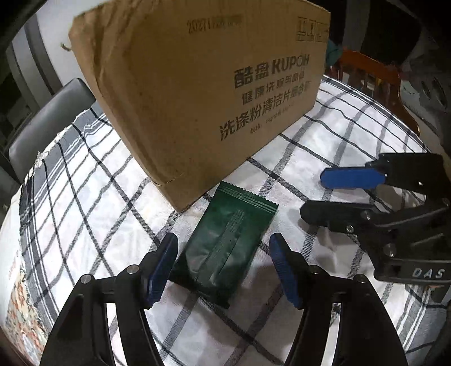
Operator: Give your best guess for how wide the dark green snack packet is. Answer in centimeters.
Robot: The width across the dark green snack packet works out to 4.8 cm.
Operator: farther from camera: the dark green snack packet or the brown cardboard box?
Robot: Between the dark green snack packet and the brown cardboard box, the one lying at greater depth is the dark green snack packet.
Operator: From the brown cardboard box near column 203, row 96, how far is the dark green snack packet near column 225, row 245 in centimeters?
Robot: The Euclidean distance from the brown cardboard box to the dark green snack packet measures 9.7 cm.
